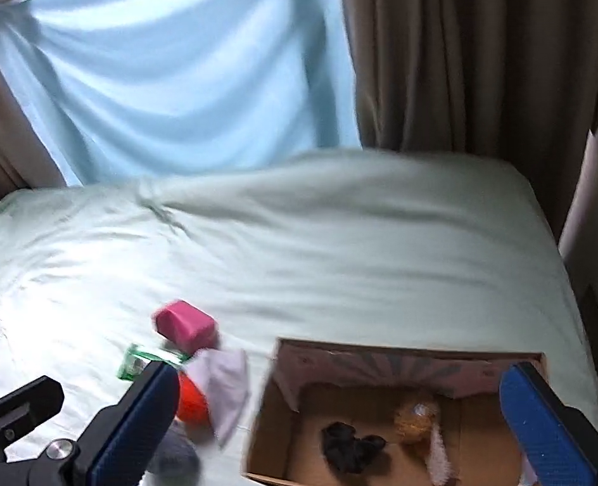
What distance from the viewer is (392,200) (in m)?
0.668

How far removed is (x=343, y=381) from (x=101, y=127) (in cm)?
111.3

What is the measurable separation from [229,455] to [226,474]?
2.6cm

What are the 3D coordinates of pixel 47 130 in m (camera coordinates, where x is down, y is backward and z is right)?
(-0.407, -1.147, -0.918)

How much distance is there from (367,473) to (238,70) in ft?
3.045

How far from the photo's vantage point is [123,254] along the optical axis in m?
0.756

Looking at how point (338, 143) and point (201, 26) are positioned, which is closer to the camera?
point (201, 26)

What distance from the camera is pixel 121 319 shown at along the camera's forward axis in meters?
0.632

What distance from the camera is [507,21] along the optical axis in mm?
588

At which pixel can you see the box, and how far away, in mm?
[273,432], 386 mm

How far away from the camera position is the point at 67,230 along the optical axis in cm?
87.7

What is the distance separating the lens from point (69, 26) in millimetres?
863

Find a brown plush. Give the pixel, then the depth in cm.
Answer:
[415,419], 37.5 cm

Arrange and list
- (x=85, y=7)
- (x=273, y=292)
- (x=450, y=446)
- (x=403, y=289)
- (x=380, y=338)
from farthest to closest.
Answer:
(x=85, y=7) → (x=273, y=292) → (x=403, y=289) → (x=380, y=338) → (x=450, y=446)

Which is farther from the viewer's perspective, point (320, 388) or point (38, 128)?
point (38, 128)

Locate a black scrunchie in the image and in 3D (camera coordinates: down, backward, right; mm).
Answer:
(352, 448), at (223, -377, 54)

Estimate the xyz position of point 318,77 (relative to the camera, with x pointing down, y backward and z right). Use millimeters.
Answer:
(-419, -920, 44)

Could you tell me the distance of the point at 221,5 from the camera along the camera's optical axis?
0.810m

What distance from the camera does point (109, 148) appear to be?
1.166 metres

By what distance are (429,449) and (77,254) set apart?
80.7cm
